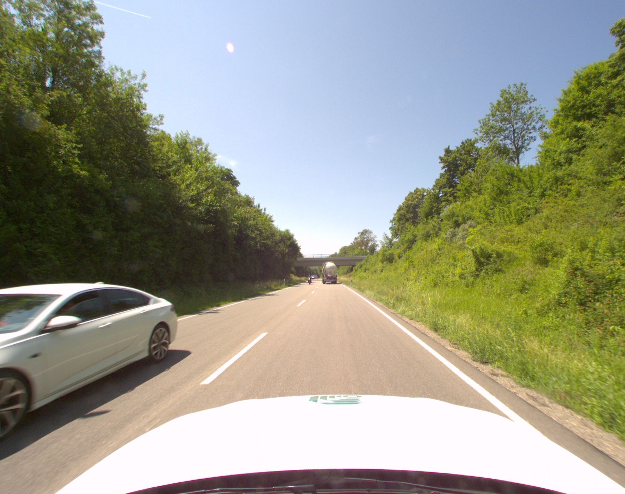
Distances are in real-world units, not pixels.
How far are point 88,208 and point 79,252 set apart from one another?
306 centimetres

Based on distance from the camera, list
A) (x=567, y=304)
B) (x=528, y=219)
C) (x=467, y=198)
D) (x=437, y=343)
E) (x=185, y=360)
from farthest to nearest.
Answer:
(x=467, y=198)
(x=528, y=219)
(x=567, y=304)
(x=437, y=343)
(x=185, y=360)

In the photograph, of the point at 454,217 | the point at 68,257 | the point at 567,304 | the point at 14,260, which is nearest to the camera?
the point at 567,304

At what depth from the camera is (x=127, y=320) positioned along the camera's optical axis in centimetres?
504

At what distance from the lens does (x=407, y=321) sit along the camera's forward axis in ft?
33.4

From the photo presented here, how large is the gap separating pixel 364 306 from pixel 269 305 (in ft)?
16.6

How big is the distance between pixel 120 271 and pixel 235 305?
5796mm

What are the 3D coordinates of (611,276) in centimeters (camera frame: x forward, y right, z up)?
(806, 790, -77)

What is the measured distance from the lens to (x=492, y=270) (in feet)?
54.1

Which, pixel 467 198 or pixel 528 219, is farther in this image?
pixel 467 198

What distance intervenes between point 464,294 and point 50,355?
1681 cm

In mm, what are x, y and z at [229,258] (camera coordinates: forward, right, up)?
(33654, -8399, -1246)

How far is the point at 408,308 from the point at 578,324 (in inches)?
255

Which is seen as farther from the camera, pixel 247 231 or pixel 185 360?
pixel 247 231

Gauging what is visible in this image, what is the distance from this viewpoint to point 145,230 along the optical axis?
18.2 m

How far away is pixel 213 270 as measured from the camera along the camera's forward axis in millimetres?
29557

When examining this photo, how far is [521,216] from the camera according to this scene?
2313 cm

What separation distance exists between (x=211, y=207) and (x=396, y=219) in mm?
50418

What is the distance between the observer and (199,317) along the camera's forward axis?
764 centimetres

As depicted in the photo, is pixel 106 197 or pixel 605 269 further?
pixel 106 197

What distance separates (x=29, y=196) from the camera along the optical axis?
1158 cm

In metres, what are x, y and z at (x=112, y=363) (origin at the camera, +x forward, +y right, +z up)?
(4.61, -2.80, -1.63)

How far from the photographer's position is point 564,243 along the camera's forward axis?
11468mm
